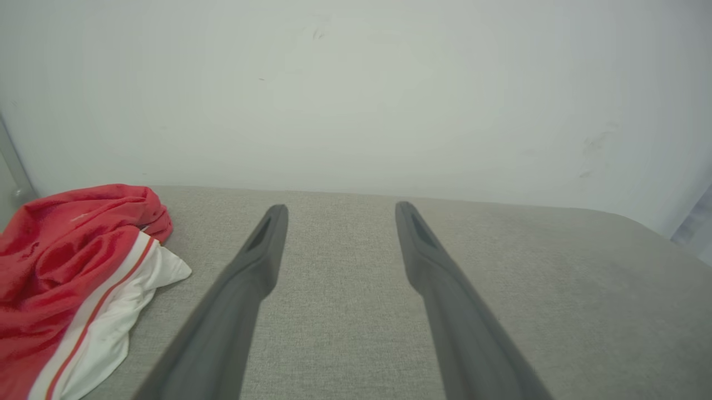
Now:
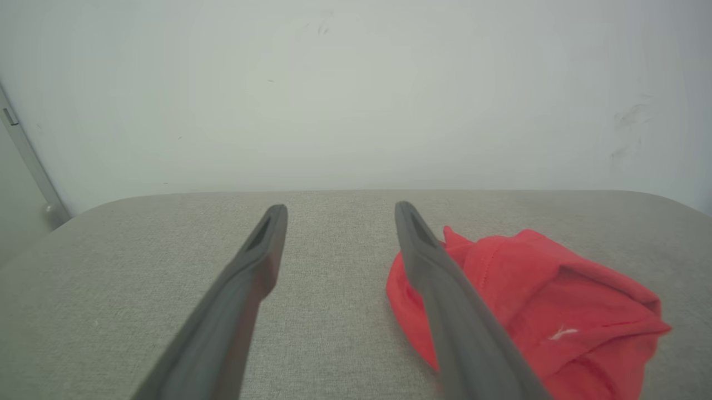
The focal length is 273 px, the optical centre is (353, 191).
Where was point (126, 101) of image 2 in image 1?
[110, 88]
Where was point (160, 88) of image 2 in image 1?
[147, 77]
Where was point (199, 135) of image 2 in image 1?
[185, 128]
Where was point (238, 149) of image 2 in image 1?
[223, 144]
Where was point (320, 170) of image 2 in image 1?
[305, 171]
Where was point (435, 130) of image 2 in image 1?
[419, 141]
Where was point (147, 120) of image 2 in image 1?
[130, 108]
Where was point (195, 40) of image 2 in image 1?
[188, 32]
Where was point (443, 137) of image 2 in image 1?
[426, 148]
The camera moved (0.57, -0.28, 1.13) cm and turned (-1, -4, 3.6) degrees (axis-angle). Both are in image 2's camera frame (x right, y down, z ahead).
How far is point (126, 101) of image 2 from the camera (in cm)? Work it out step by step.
Match in image 1: (110, 88)
Lens distortion: too large to triangulate
Depth by eye ~ 54.0 cm
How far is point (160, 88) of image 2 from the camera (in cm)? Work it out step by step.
Match in image 1: (147, 77)
Lens distortion: small
Without the rotation = (147, 77) rotated by (1, 4, -3.6) degrees = (168, 89)
Parallax in x = 168 - 160 = 8 px, too small to triangulate
Depth by eye ~ 53.3 cm
